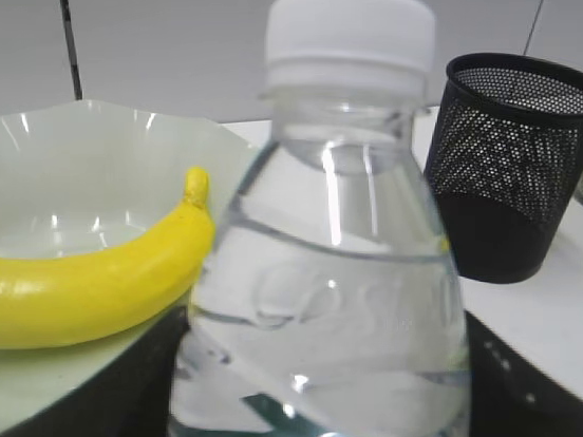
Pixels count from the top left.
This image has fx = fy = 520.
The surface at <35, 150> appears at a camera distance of twenty-eight centimetres.
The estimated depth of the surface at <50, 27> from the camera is thirty-four centimetres.
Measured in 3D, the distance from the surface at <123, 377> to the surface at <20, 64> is thirty-three centimetres.
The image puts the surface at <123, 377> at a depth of nine centimetres.
